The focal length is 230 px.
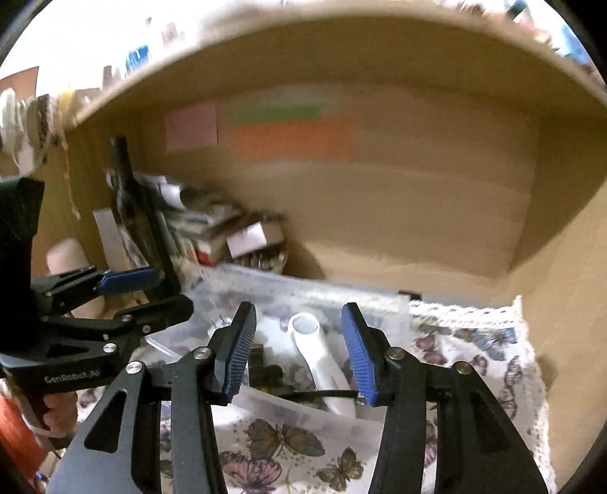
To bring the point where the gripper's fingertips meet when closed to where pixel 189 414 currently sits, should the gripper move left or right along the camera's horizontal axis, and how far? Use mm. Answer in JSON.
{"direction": "left", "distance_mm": 31}

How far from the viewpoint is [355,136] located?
0.300m

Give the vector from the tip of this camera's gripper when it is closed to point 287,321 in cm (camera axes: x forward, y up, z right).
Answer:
(19.1, -6.2, -1.6)

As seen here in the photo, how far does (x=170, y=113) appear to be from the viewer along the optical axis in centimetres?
36.8

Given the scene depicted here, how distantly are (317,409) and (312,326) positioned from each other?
3.90 inches

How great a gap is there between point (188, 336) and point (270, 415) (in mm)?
162

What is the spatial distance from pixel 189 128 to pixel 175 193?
17.0 centimetres

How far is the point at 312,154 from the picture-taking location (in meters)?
0.335

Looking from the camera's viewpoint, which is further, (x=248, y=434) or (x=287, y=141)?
(x=287, y=141)

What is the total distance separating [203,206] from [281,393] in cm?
31.9

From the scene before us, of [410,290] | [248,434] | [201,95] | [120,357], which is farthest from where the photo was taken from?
[410,290]

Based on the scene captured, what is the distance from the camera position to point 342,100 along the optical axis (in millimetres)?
279

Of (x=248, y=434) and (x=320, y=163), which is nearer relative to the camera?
(x=248, y=434)

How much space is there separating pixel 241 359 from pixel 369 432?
18.6cm

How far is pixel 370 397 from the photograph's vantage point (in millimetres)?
64

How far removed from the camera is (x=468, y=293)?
0.340 metres

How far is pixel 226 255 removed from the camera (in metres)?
0.387

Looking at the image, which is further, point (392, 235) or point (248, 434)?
point (392, 235)

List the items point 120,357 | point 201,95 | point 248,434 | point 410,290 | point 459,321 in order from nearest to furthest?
point 120,357, point 248,434, point 459,321, point 201,95, point 410,290

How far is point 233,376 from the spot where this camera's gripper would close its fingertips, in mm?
62

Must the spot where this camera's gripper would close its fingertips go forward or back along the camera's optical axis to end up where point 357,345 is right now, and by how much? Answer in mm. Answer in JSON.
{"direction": "back", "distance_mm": 39}

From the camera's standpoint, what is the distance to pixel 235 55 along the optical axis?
0.486ft

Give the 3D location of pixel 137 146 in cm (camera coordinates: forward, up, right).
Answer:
(41.7, 24.9, -38.1)

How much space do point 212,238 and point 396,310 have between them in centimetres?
30.3

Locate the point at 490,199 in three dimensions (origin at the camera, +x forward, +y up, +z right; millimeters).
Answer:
(260, 80, 294)

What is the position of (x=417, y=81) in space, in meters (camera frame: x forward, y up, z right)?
(0.216, 0.223, 0.157)

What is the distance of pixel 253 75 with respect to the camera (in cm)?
23.0
